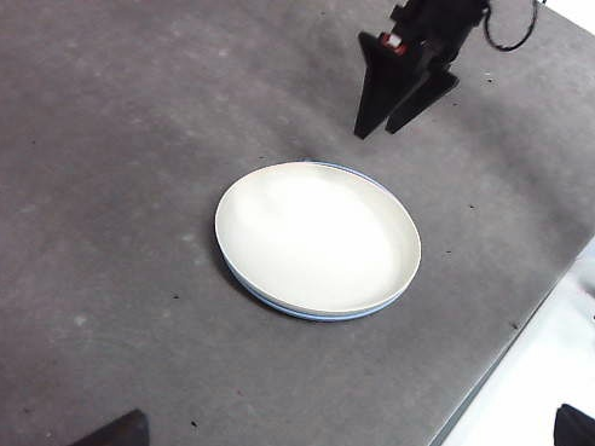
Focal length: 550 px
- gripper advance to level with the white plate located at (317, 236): 43.9 cm
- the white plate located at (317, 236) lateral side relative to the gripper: left
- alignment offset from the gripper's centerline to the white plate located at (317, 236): left 3.8 cm, then down 7.3 cm
